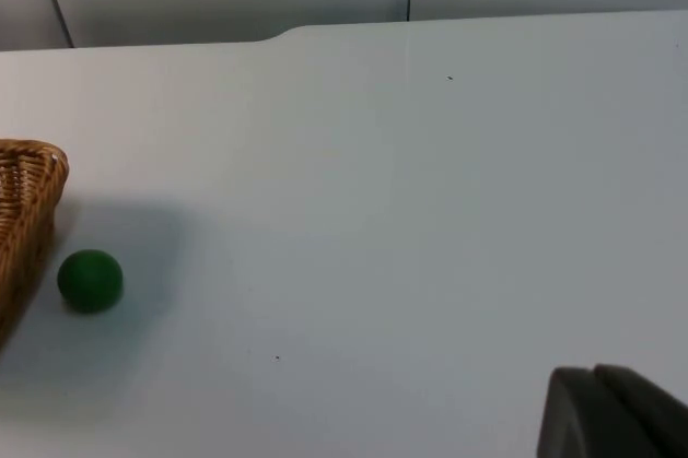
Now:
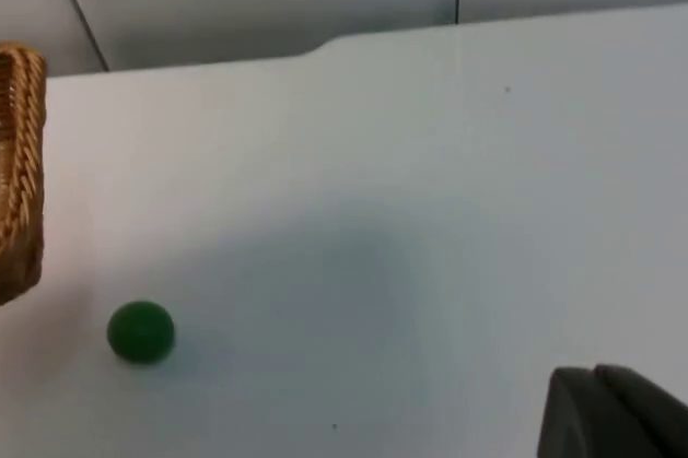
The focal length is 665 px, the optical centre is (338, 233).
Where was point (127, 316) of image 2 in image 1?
[78, 264]
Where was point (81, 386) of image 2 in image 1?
[29, 331]
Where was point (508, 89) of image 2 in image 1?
[452, 79]
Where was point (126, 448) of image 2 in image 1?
[71, 387]
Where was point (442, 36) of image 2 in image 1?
[393, 32]
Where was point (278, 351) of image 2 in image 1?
[225, 302]
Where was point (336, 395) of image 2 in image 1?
[278, 340]
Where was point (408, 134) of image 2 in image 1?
[358, 116]
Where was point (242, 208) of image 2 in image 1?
[196, 176]
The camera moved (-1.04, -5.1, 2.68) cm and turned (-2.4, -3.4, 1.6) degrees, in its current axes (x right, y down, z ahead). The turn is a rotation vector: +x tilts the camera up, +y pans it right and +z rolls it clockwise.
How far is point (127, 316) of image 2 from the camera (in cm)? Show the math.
In image 1: (78, 264)
Lens distortion: small
Corrected for the turn = (78, 264) rotated by (2.4, 3.4, -1.6) degrees = (123, 242)
Disparity in y = 242 - 316 = -74 px
Pixels from centre = 242 - 233 = 9 px
Depth = (focal length · move down - pixels from centre · move ahead) / disparity = (665 · (-5.1) - 9 · 2.68) / (-74) = (-3391.5 - 24.12) / (-74) = -3415.62 / (-74) = 46.2 cm
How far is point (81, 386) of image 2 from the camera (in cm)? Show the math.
In image 1: (29, 331)
Lens distortion: small
Corrected for the turn = (29, 331) rotated by (2.4, 3.4, -1.6) degrees = (80, 308)
Disparity in y = 308 - 386 = -78 px
Pixels from centre = 308 - 233 = 75 px
Depth = (focal length · move down - pixels from centre · move ahead) / disparity = (665 · (-5.1) - 75 · 2.68) / (-78) = (-3391.5 - 201) / (-78) = -3592.5 / (-78) = 46.1 cm
